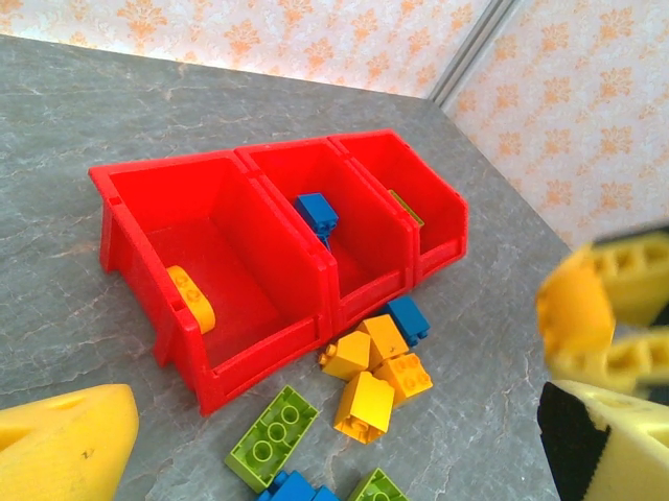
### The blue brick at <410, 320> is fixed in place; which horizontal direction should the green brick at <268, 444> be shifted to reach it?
Right

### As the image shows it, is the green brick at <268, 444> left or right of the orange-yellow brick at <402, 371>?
Left

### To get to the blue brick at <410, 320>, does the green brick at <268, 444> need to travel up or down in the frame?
Up

